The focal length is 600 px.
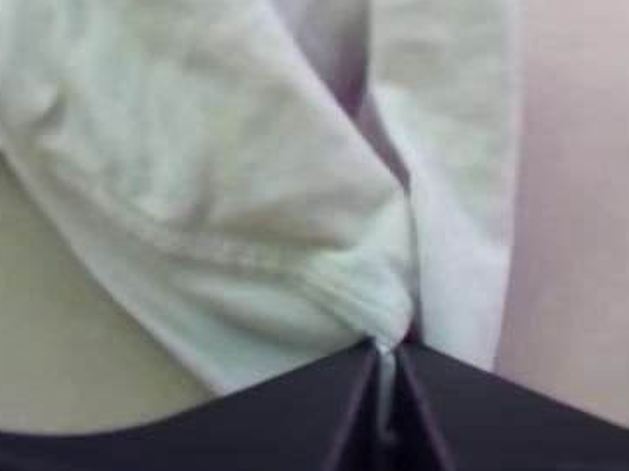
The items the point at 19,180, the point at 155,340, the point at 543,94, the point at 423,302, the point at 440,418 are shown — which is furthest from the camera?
the point at 543,94

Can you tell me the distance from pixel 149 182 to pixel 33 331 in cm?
5.5

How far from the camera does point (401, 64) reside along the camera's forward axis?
0.391 ft

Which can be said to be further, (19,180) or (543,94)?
(543,94)

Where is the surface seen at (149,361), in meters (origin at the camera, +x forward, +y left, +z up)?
(0.134, 0.039, -0.029)

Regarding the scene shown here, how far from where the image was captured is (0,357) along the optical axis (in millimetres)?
133

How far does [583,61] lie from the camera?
0.198 m

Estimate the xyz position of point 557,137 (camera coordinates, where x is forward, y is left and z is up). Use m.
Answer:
(0.176, -0.077, 0.031)

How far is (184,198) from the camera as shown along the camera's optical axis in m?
0.116

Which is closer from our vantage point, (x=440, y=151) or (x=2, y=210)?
(x=440, y=151)

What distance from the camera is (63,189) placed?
13.2cm

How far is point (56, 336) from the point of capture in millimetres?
137

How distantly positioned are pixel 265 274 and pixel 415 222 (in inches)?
1.18

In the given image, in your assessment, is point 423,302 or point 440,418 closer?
point 440,418

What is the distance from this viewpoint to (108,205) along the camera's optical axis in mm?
124

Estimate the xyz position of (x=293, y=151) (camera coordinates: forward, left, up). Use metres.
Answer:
(0.109, 0.004, 0.015)

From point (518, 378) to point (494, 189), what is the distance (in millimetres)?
50

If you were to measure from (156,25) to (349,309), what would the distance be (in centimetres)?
6.9

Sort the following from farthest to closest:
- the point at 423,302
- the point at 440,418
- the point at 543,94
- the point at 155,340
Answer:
the point at 543,94 > the point at 155,340 > the point at 423,302 > the point at 440,418

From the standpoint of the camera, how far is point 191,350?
0.402ft

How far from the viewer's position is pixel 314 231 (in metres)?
0.110

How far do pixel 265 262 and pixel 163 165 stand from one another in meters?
0.029
